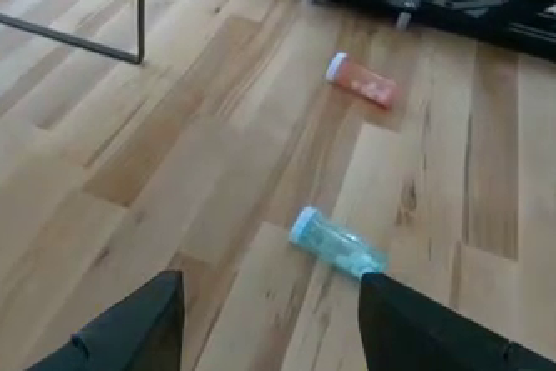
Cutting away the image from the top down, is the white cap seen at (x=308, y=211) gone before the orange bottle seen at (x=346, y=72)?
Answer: No
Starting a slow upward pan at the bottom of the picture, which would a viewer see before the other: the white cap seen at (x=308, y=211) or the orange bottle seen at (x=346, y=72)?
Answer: The white cap
